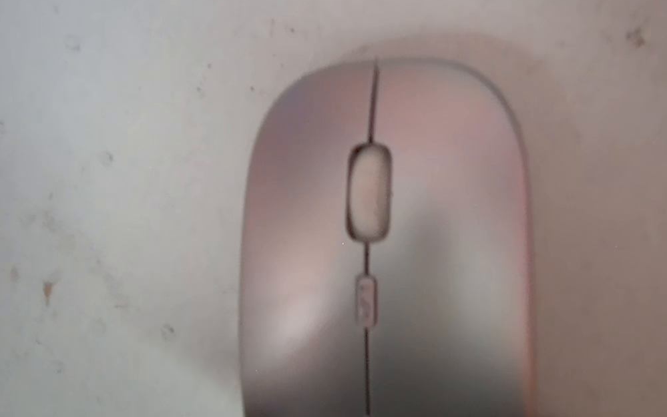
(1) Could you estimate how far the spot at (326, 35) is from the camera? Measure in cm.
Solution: 10.6 cm
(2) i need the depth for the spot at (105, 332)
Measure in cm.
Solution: 13.7 cm
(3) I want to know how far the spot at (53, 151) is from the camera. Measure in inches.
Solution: 5.4 in
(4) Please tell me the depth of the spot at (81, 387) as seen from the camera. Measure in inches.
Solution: 5.6 in
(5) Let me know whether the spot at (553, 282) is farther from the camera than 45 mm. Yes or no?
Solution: yes
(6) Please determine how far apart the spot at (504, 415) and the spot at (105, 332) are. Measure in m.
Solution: 0.111 m
